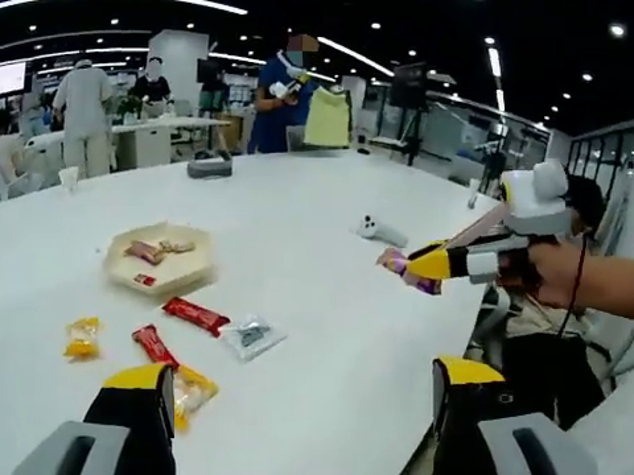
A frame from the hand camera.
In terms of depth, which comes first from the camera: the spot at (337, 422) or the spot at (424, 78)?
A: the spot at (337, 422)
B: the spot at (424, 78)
A
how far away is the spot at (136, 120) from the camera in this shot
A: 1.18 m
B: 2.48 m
B
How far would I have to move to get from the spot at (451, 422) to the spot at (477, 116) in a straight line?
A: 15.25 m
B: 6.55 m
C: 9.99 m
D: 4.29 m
B
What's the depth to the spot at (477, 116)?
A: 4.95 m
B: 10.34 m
A
